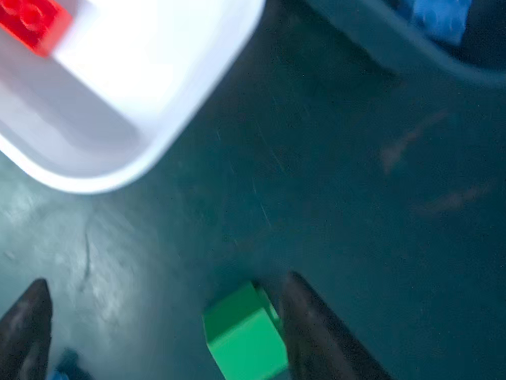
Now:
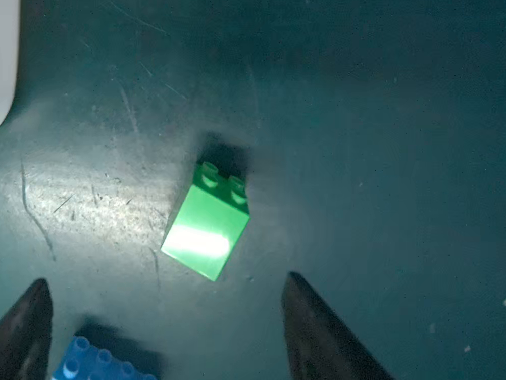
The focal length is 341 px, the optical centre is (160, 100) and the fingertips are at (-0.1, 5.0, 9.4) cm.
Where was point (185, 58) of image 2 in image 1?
[287, 197]
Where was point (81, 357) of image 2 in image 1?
out of view
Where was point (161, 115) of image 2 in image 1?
[245, 227]
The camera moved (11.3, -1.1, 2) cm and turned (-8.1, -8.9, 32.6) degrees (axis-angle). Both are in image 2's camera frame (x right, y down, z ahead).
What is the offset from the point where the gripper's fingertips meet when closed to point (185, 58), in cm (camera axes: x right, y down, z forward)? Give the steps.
Match in image 1: (287, 197)
Lens distortion: small
With the camera's turn undone = (287, 197) rotated by (8.1, 8.9, -32.6) degrees = (368, 51)
Disparity in x = 368 - 185 = 183 px
Pixels from centre = 368 - 160 = 208 px
Depth = (focal length × move right - pixels from centre × move ahead) / disparity = (341 × 11.3 - 208 × 2) / 183 = (3853.3 - 416) / 183 = 3437.3 / 183 = 18.8 cm
Right of the camera ≈ 1.4 cm
Down from the camera ≈ -2.1 cm
Offset = (right, down, depth) - fingertips = (1.4, -2.1, 18.8) - (-0.1, 5.0, 9.4) = (1.5, -7.1, 9.4) cm
Between the fingers? no
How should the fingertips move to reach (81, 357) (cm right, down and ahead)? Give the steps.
Match in image 1: out of view, so can't triangulate
Estimated depth ≈ 20.8 cm
Right of the camera ≈ -4.8 cm
Down from the camera ≈ 14.7 cm
Offset = (right, down, depth) - fingertips = (-4.8, 14.7, 20.8) - (-0.1, 5.0, 9.4) = (-4.7, 9.7, 11.4) cm
Between the fingers? no
